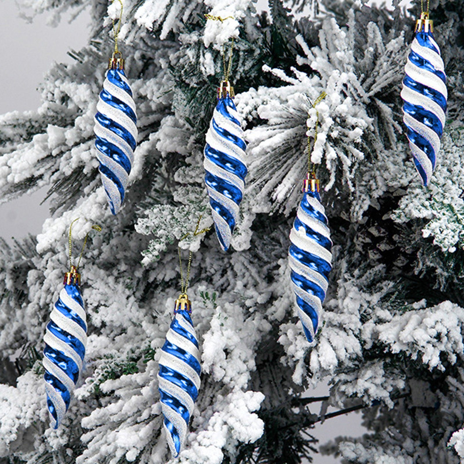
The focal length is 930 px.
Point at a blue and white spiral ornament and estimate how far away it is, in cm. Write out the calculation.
Pixel: (424, 97)
Edge pixels: (424, 12), (424, 183)
Span in the image = 183 - 12 = 171 px
True span ≈ 12.9 cm
Depth = focal length × true span / span in the image = 930 × 12.9 / 171 = 70.2 cm
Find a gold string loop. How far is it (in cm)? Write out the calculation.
Pixel: (316, 126)
Edge pixels: (308, 173), (322, 92)
Span in the image = √((322 - 308)² + (173 - 92)²) = 82 px
True span ≈ 6.5 cm
Depth = focal length × true span / span in the image = 930 × 6.5 / 82 = 73.7 cm
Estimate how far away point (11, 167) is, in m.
0.82
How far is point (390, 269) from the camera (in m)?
0.86
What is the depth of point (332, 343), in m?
0.78
